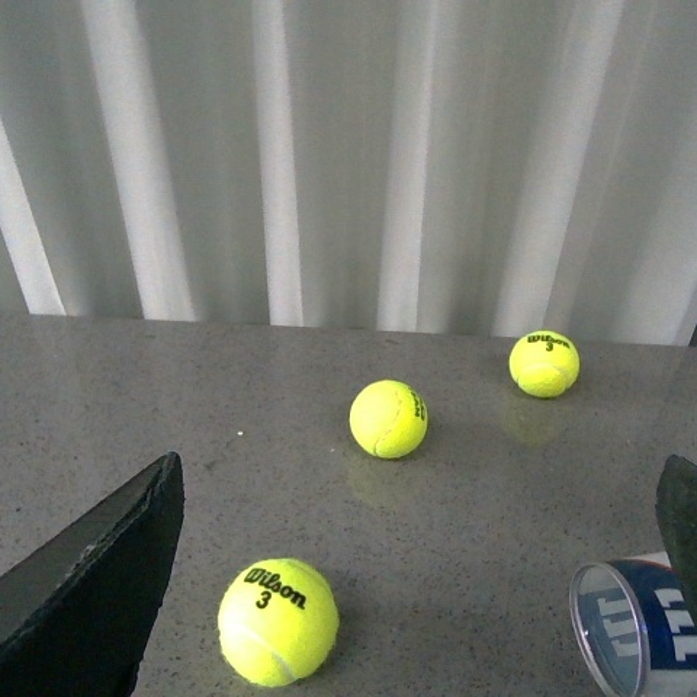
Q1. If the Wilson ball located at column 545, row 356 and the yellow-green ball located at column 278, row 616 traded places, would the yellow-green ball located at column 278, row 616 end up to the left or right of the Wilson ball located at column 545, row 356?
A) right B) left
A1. A)

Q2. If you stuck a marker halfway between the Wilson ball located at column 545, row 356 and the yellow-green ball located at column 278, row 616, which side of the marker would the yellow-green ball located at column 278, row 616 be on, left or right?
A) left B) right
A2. A)

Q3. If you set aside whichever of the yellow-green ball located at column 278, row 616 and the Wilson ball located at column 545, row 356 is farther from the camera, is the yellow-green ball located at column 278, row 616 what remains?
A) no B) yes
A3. B)

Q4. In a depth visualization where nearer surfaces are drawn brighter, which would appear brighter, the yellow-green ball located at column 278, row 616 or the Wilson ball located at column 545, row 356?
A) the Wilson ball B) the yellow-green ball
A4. B)

